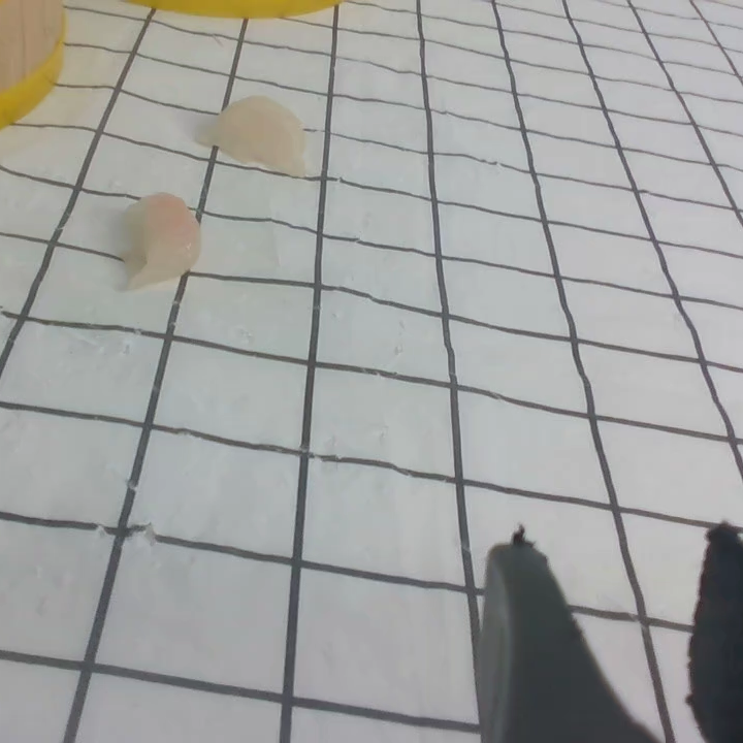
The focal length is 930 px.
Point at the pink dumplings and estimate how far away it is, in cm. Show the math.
Location: (160, 239)
Opposite edges: (124, 245), (201, 232)
Size in the image = √((201 - 124)² + (245 - 232)²) = 78 px
Actual size ≈ 2.9 cm
Distance = focal length × actual size / size in the image = 930 × 2.9 / 78 = 34.6 cm
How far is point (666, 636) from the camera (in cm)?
25.6
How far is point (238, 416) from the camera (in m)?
0.291
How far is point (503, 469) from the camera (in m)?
0.292
